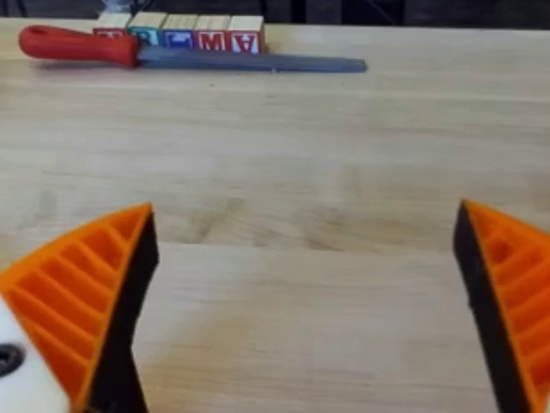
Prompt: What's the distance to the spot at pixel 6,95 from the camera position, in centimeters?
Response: 55 centimeters.

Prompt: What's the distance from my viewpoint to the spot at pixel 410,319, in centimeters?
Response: 36 centimeters.

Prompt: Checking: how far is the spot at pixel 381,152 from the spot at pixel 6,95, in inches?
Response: 13 inches.

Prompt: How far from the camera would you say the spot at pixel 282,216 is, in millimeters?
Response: 427 millimeters.

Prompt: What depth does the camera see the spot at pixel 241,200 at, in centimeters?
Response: 44 centimeters.

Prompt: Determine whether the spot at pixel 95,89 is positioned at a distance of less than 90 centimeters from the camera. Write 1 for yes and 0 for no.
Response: 1

